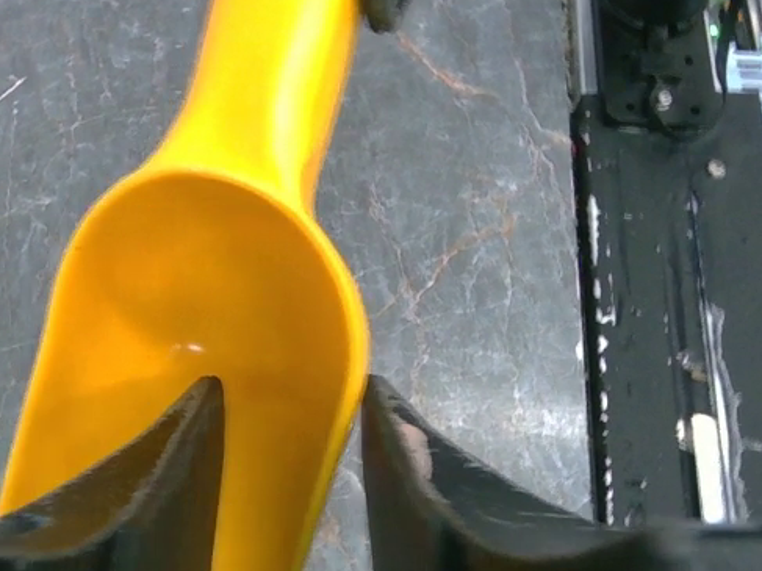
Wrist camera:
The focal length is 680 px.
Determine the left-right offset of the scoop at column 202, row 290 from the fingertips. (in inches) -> Left by 0.7 inches.
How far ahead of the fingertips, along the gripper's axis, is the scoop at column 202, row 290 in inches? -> 0.2 inches.
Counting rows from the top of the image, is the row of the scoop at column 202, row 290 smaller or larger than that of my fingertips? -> Smaller.
